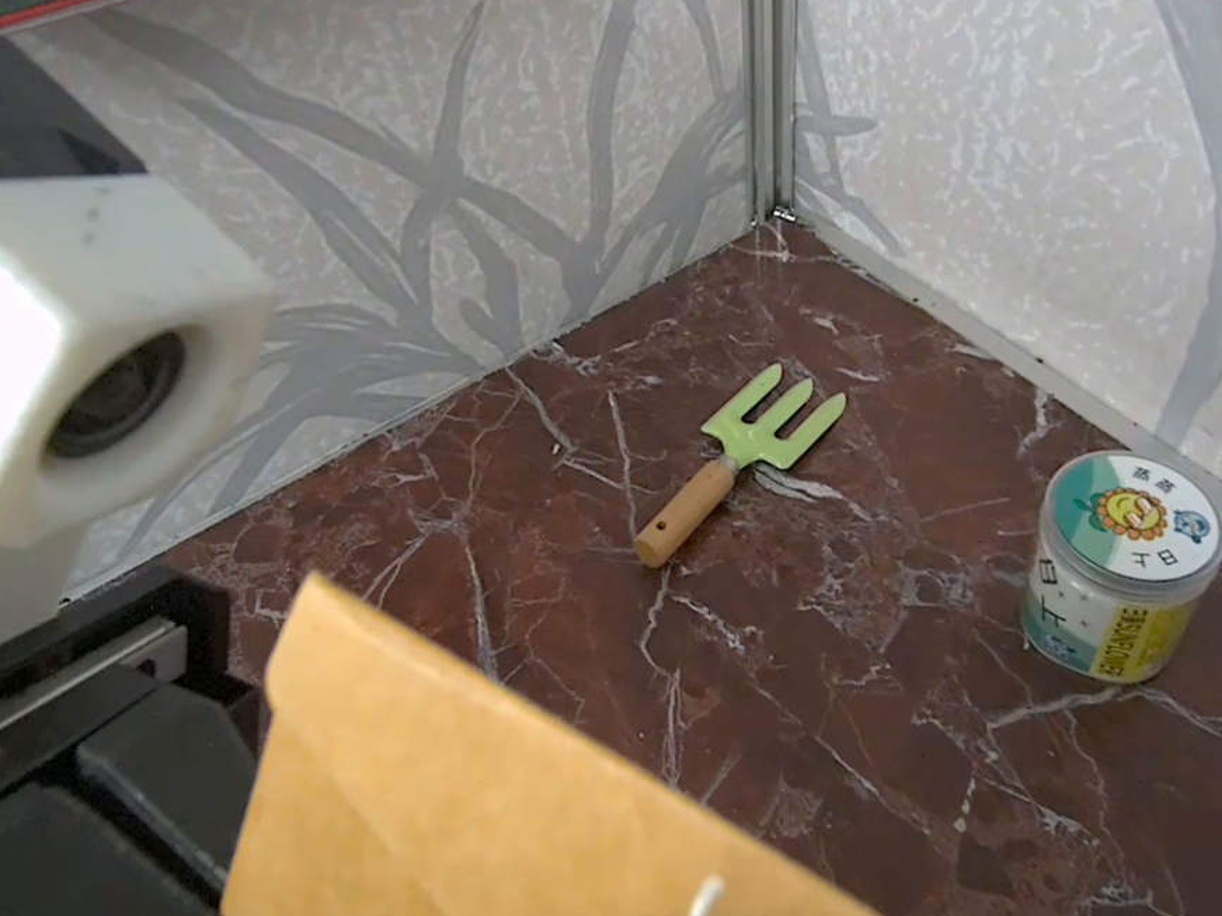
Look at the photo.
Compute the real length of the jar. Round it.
In the real world, the longest dimension of the jar is about 11 cm.
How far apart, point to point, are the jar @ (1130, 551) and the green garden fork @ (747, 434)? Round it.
Between the jar @ (1130, 551) and the green garden fork @ (747, 434), the distance is 26 cm.
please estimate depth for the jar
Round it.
From the lens, the jar is about 46 cm away.
